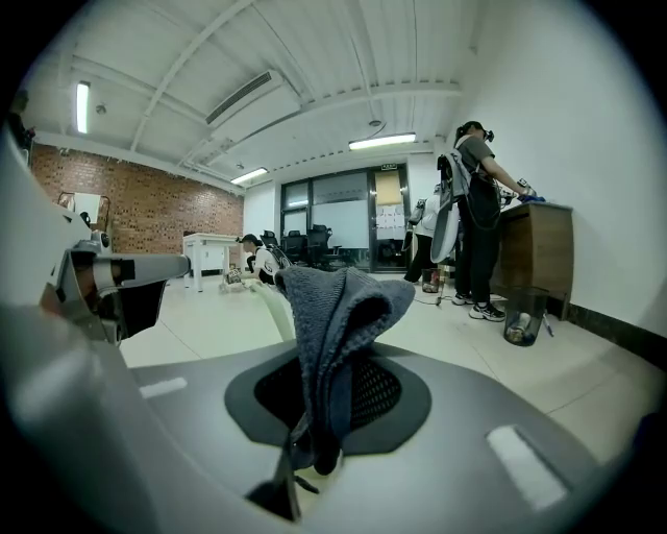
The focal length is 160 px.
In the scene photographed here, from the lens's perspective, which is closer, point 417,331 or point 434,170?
point 417,331

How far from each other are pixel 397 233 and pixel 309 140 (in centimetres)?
278.5

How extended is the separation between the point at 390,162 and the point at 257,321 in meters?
3.984

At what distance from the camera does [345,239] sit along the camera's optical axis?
3.774 meters

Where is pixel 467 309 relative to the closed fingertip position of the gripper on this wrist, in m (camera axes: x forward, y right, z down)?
(0.881, 1.041, 0.316)

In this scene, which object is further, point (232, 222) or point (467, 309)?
point (232, 222)

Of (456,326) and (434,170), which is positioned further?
(434,170)

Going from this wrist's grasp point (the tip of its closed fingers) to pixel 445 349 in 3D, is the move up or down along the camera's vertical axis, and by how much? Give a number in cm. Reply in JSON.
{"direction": "down", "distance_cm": 34.3}

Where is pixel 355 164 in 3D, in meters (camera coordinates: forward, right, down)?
(3.490, 0.527, -2.387)

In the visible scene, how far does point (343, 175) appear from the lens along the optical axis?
12.277ft

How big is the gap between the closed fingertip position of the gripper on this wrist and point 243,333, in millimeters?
908

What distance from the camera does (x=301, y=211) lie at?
13.713 feet

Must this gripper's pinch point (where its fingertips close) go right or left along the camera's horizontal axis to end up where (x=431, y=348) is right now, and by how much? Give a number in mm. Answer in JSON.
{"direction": "right", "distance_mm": 450}

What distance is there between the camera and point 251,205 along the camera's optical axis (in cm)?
434.5

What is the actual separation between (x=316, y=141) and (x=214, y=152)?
232.5 cm

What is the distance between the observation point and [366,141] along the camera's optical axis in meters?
2.297

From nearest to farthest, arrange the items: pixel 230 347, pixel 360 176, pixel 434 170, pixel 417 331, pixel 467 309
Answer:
pixel 230 347, pixel 417 331, pixel 467 309, pixel 434 170, pixel 360 176

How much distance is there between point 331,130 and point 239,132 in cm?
175.2

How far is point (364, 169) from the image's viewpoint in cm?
354.3

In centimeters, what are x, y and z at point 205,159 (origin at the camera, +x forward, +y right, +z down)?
(271.4, -303.6, -243.0)

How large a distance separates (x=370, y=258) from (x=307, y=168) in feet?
9.262

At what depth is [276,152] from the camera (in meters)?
3.140

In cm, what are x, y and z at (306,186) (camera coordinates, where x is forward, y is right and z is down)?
(411.6, -76.3, -210.6)

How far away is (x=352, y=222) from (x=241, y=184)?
12.003ft

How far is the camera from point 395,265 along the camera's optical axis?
3379 millimetres

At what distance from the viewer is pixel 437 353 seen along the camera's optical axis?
1.837 ft

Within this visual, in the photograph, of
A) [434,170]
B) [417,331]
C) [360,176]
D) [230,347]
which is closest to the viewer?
[230,347]
